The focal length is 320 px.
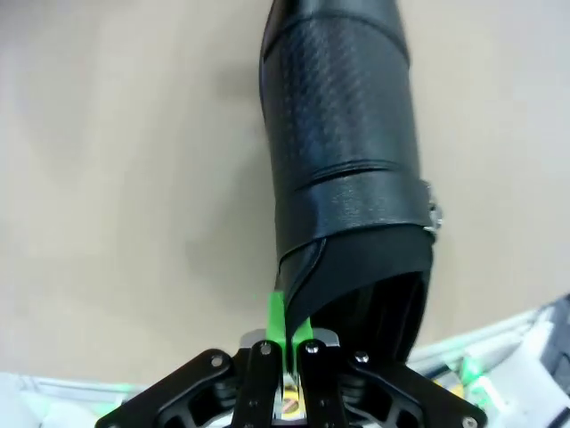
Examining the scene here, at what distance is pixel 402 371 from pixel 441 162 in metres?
0.17

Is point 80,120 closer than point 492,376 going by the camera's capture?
Yes

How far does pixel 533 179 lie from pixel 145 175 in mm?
318

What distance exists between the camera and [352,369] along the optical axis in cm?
9.4

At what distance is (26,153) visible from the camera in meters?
0.18

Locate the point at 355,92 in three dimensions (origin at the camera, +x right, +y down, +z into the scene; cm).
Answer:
(2.7, -5.1, 11.9)

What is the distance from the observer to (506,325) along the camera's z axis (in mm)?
465

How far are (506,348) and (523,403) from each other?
122 millimetres

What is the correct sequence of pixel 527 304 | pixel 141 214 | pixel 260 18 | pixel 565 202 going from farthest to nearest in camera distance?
pixel 527 304
pixel 565 202
pixel 141 214
pixel 260 18

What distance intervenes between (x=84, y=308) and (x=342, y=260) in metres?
0.23

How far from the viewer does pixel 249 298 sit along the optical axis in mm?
234

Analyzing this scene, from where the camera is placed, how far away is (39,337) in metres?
0.23

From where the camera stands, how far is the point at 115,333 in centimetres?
23.3

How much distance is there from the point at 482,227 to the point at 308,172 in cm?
19.9

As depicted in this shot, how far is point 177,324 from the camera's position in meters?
0.23

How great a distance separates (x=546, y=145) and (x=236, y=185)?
0.907ft

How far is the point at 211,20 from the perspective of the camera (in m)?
0.17

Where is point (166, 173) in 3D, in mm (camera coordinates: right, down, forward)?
(-77, -31, 199)

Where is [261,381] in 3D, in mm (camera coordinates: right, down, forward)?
(-7, 48, 89)

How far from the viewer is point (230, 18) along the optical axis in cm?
17.3

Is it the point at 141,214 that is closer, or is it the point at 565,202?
the point at 141,214

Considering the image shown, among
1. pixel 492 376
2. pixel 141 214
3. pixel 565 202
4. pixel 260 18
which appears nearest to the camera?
pixel 260 18

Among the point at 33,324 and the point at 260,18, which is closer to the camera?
the point at 260,18
